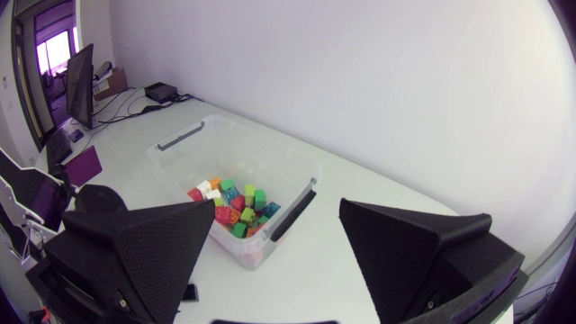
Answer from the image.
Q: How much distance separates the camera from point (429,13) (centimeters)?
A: It's about 29.0 cm away.
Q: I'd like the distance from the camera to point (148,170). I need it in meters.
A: 0.532 m.
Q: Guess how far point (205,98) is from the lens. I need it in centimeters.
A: 92.5 cm from the camera.
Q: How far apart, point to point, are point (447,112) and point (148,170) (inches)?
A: That's roughly 33.4 in.
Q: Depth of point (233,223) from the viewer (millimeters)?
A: Roughly 391 mm.
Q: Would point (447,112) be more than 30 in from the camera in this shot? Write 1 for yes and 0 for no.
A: 0
